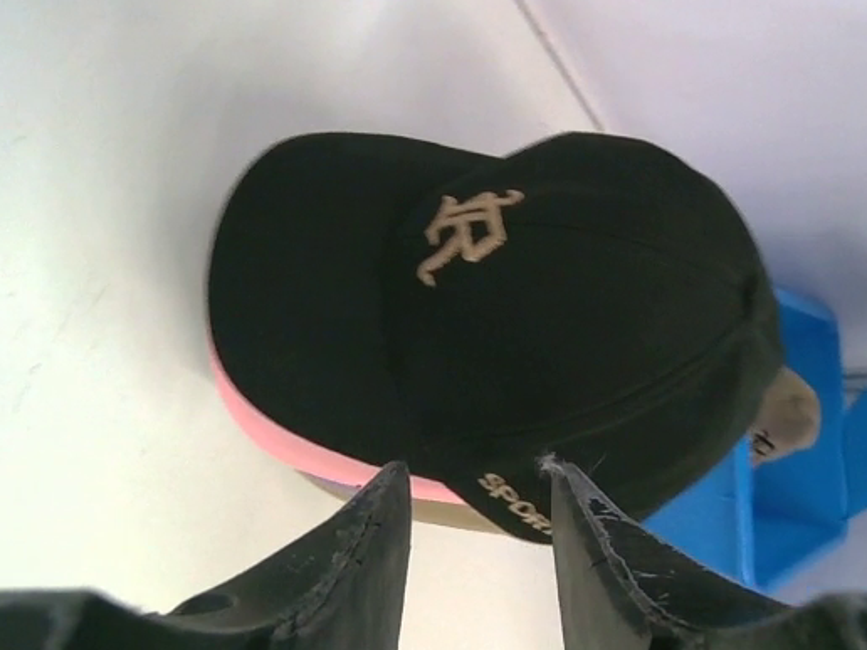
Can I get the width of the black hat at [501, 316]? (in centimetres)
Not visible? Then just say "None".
16.7
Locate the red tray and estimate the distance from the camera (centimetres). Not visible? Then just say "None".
None
